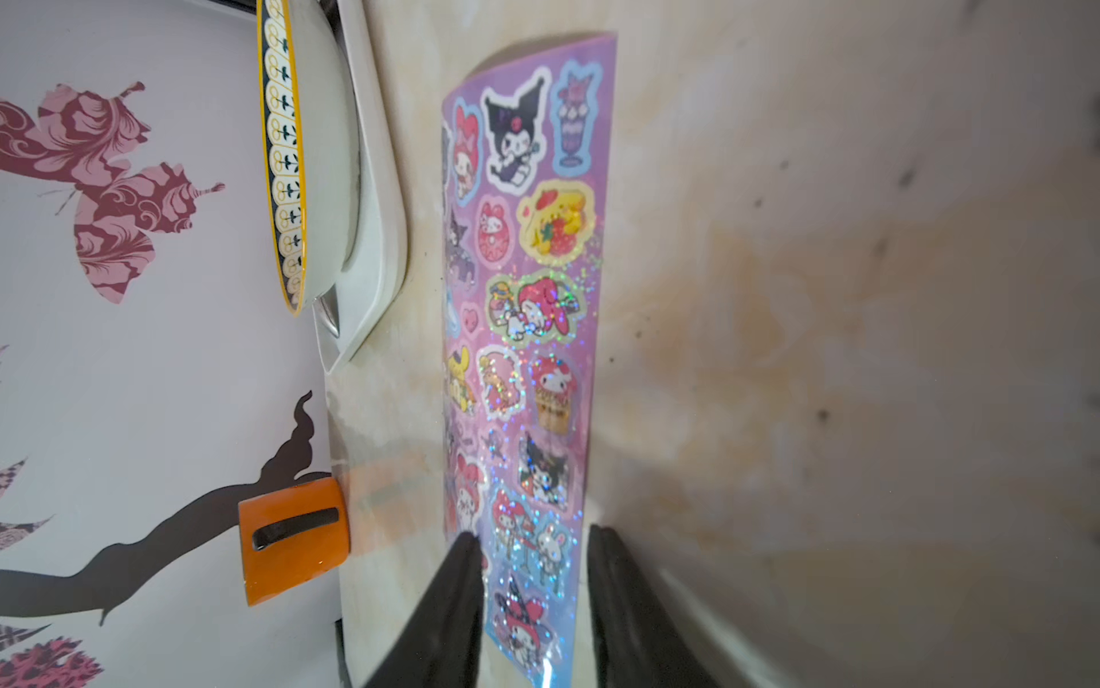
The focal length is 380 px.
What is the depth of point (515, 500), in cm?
11.8
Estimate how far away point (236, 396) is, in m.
0.44
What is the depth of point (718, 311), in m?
0.07
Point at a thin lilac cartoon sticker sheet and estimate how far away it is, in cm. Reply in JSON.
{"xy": [529, 113], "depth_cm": 9.6}
